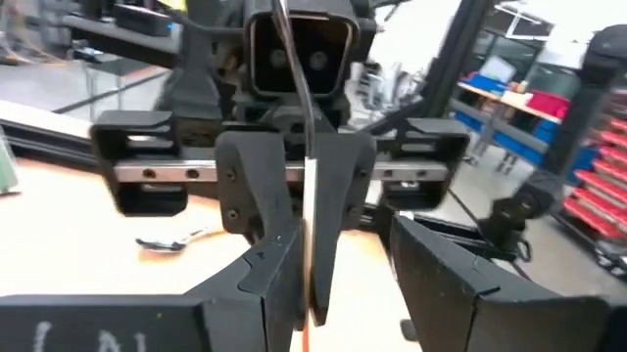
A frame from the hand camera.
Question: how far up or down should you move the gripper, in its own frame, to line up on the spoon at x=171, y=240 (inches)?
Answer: 5.9 in down.

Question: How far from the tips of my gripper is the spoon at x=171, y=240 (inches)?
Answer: ~13.6 in.

